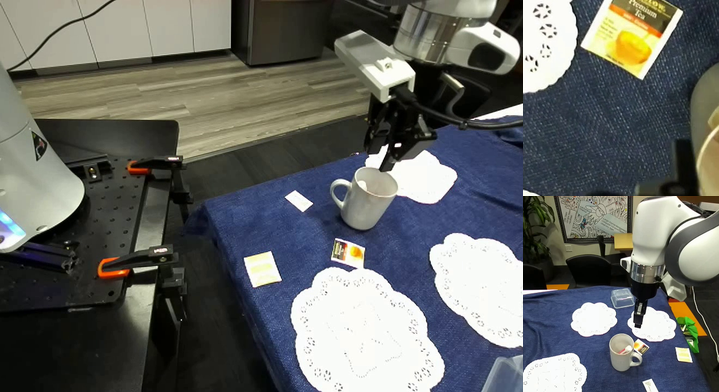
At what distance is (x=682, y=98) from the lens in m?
0.377

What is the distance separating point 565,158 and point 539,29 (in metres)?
0.115

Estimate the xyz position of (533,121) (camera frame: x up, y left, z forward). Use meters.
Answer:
(-0.020, 0.073, 0.395)

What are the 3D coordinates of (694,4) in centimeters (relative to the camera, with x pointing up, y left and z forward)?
(7.1, -5.6, 34.9)

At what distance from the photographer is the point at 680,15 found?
1.154 ft

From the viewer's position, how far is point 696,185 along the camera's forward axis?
0.129 meters

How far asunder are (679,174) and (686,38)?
0.771 feet

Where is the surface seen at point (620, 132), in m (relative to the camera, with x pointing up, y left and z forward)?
(-0.030, 0.000, 0.388)

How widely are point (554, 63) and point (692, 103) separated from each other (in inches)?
4.47

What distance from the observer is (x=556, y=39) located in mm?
361

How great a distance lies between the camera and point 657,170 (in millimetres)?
398

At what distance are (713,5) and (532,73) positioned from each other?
15.2cm

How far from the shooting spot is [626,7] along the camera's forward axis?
13.84 inches

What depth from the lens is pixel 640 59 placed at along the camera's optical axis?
1.197 feet

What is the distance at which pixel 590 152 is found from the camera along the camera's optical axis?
40.0 cm

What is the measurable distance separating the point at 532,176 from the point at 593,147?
0.209 ft

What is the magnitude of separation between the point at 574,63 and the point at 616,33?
0.042 meters

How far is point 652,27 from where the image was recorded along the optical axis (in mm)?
355
